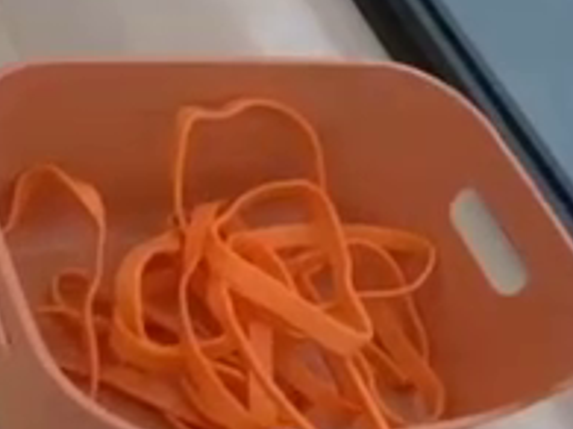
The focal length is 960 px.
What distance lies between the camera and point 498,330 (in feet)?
0.92

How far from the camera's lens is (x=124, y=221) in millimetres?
260

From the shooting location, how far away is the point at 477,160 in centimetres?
29.1

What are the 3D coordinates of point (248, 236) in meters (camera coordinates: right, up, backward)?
(-0.011, -0.006, -0.267)

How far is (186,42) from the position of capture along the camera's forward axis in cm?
35.8

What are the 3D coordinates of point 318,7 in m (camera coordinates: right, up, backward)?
(0.010, 0.083, -0.411)

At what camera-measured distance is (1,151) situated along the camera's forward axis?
0.742ft

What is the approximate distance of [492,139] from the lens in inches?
11.36

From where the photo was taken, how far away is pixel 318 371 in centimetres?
27.9

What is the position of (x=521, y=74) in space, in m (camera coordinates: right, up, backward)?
(0.465, 0.284, -2.228)

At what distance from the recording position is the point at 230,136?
0.877 feet

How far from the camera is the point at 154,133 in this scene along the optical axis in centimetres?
25.2

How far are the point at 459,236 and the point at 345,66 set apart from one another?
5.9 centimetres
